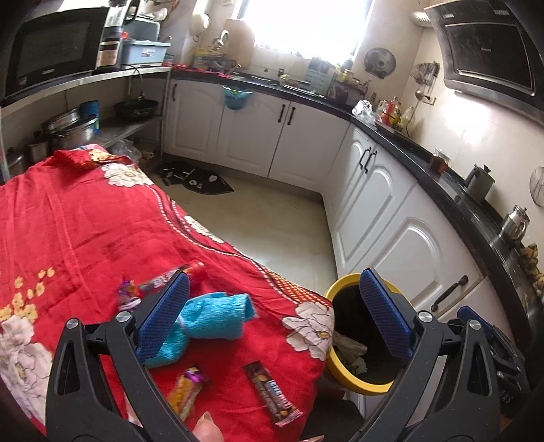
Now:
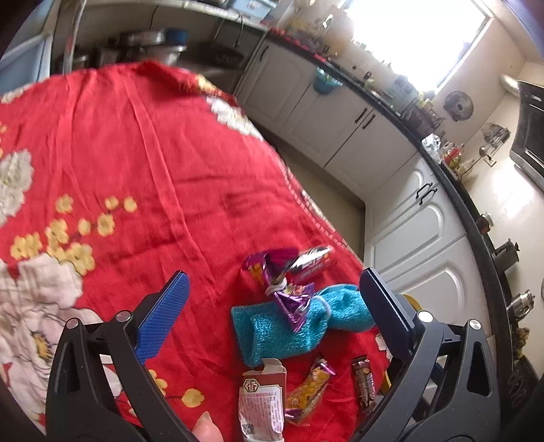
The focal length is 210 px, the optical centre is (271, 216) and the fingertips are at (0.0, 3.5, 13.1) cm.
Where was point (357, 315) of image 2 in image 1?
[206, 322]
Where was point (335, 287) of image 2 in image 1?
[196, 298]
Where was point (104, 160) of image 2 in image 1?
[35, 246]
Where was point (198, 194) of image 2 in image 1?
[88, 251]
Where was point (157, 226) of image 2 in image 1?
[64, 282]
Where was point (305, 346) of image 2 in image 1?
[166, 357]
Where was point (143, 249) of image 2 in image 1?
[59, 299]
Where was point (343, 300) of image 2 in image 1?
[199, 309]
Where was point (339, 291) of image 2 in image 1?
[198, 301]
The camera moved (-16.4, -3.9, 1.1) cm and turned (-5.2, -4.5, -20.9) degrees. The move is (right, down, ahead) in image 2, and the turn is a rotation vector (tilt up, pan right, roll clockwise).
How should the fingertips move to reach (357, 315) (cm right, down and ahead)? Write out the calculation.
Match in image 1: (206, 322)
Lens distortion: too large to triangulate
Estimated depth ~ 18.2 cm
Right of the camera ~ 8.6 cm
Down from the camera ~ 9.9 cm
Offset = (right, down, depth) - fingertips = (8.6, 9.9, 18.2) - (0.0, 3.5, 13.1) = (8.6, 6.4, 5.1) cm
Between the fingers? no
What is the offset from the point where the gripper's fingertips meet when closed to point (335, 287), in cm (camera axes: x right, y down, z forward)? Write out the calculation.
Match in image 1: (196, 298)
Lens distortion: too large to triangulate
Estimated depth ~ 22.0 cm
Right of the camera ~ 7.2 cm
Down from the camera ~ 8.0 cm
Offset = (right, down, depth) - fingertips = (7.2, 8.0, 22.0) - (0.0, 3.5, 13.1) = (7.2, 4.5, 8.9) cm
Between the fingers? no
